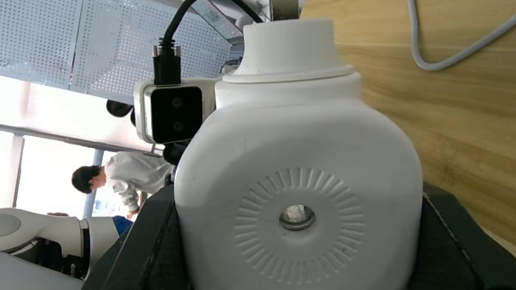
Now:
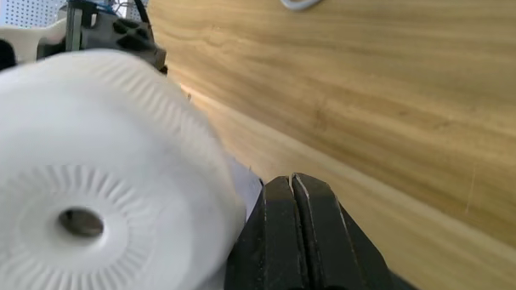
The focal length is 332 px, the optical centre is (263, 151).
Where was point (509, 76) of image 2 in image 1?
out of view
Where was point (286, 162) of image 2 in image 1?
hidden
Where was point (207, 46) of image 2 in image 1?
hidden
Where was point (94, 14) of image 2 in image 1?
moved
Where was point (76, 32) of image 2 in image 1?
moved
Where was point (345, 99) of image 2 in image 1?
[476, 157]
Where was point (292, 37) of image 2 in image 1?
[424, 95]
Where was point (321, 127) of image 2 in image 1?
[448, 182]
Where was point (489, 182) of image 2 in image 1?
out of view
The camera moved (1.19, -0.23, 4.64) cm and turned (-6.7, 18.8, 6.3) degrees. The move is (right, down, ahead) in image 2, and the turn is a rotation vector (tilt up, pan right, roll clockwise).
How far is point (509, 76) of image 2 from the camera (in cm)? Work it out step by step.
Match in image 1: out of view, so can't triangulate
Depth by eye: about 18.2 cm
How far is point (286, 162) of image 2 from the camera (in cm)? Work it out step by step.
Match in image 1: hidden, so can't triangulate
Depth by eye: about 31.8 cm
